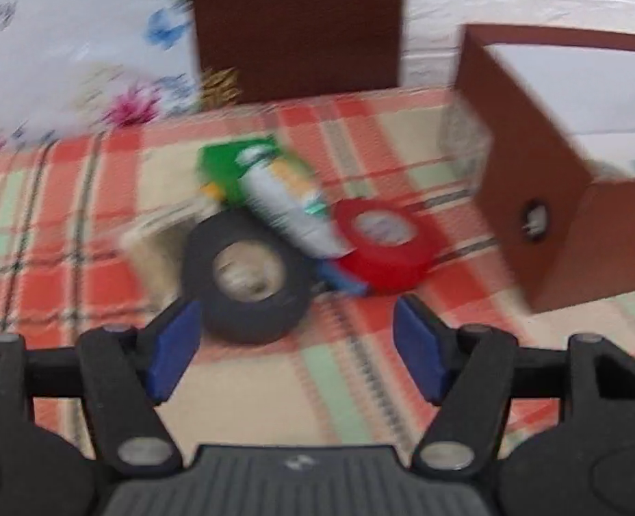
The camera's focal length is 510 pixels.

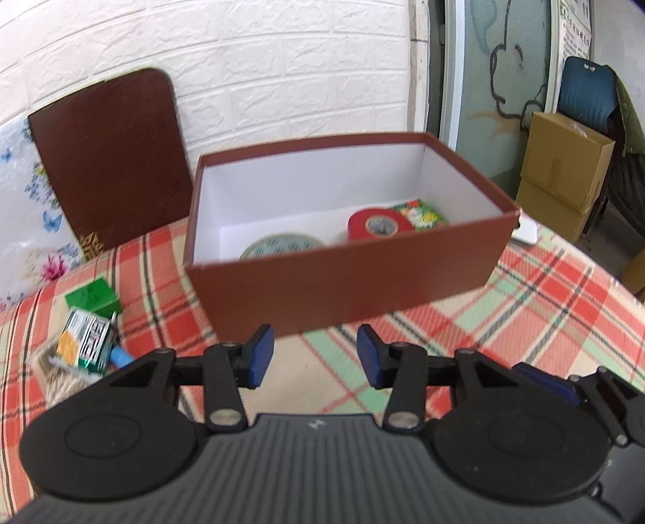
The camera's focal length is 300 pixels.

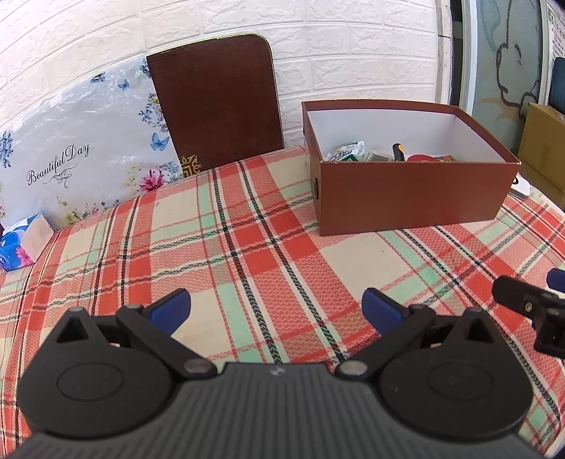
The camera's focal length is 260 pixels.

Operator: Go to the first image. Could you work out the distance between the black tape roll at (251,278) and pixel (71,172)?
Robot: Around 7.9 in
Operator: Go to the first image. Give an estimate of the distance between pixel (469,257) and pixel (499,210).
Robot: Around 1.4 in
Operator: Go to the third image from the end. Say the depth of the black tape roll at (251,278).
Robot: Around 10.9 in
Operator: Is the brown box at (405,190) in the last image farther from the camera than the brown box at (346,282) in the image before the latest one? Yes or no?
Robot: Yes
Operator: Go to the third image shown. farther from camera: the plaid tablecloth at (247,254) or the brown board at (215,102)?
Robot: The brown board
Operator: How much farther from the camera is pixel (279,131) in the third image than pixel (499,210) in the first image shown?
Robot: 6.6 in
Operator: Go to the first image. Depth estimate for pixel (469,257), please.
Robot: Around 12.7 in
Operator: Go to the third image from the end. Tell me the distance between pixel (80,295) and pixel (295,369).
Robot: Around 5.4 in
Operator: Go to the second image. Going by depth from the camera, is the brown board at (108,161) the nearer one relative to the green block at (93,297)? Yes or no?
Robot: No
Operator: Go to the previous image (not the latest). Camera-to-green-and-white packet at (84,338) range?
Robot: Around 8.3 in
